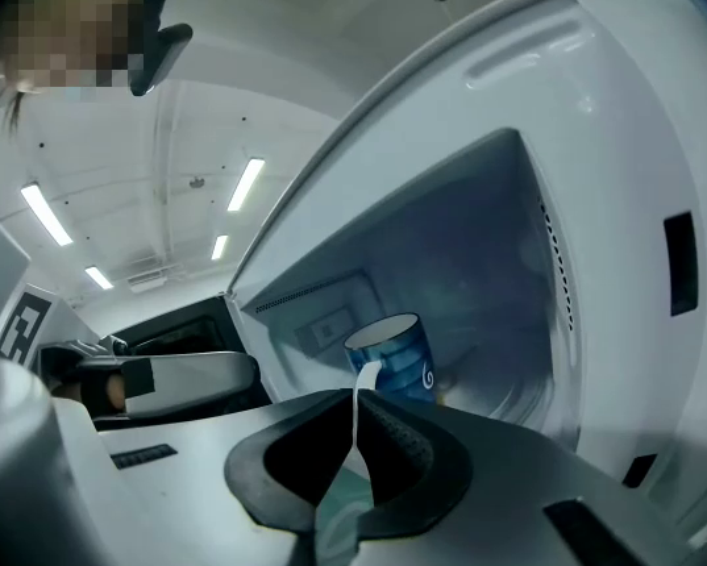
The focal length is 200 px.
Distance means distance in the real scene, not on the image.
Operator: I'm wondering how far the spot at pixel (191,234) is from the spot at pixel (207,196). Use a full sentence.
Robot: The actual distance between the spot at pixel (207,196) and the spot at pixel (191,234) is close to 1.37 m.
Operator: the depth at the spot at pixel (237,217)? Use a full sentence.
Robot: The spot at pixel (237,217) appears at a camera distance of 4.35 m.
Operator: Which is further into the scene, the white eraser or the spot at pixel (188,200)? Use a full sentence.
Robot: The camera can't see the white eraser from here.
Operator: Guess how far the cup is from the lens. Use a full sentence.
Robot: Seen from the camera, the cup lies at a depth of 0.15 m.
